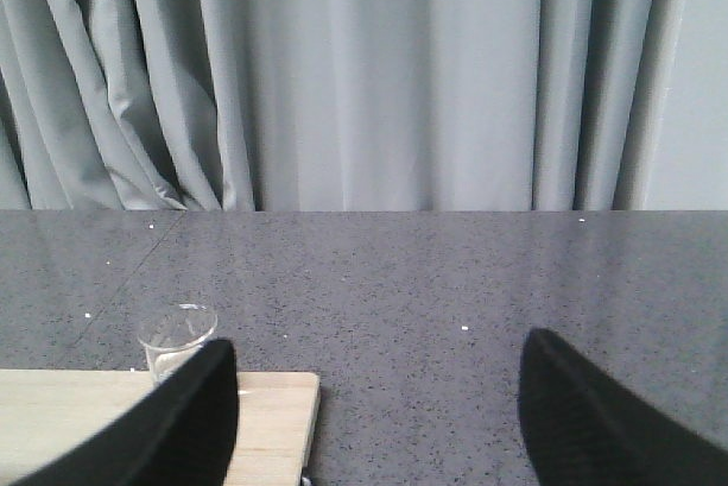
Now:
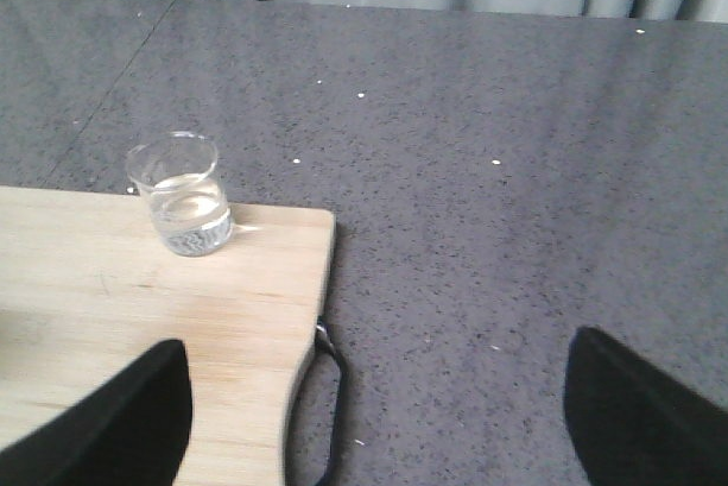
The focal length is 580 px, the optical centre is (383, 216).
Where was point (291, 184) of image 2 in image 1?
[280, 355]
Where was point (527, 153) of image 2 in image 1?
[492, 319]
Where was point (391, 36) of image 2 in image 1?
[369, 232]
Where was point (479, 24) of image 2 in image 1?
[443, 220]
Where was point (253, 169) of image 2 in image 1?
[246, 344]
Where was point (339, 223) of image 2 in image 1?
[323, 387]
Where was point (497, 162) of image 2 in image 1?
[465, 327]
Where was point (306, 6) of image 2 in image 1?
[297, 213]
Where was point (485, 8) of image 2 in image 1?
[449, 208]
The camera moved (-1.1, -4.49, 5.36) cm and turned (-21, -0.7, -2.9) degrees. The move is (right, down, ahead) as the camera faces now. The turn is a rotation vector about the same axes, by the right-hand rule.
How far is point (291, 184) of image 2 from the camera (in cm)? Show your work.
Match in image 1: (280, 355)
Lens distortion: small
Without the rotation = (280, 355) rotated by (21, 0.7, 2.9) degrees = (288, 134)
Disparity in y = 134 - 184 = -50 px
Pixels from centre = 134 - 216 = -82 px
Depth = (focal length · move down - pixels from centre · move ahead) / disparity = (580 · (-4.49) - (-82) · 5.36) / (-50) = (-2604.2 - (-439.52)) / (-50) = -2164.68 / (-50) = 43.3 cm
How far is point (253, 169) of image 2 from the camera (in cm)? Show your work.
Match in image 1: (246, 344)
Lens distortion: small
Without the rotation = (246, 344) rotated by (21, 0.7, 2.9) degrees = (254, 122)
Disparity in y = 122 - 169 = -47 px
Pixels from centre = 122 - 216 = -94 px
Depth = (focal length · move down - pixels from centre · move ahead) / disparity = (580 · (-4.49) - (-94) · 5.36) / (-47) = (-2604.2 - (-503.84)) / (-47) = -2100.36 / (-47) = 44.7 cm
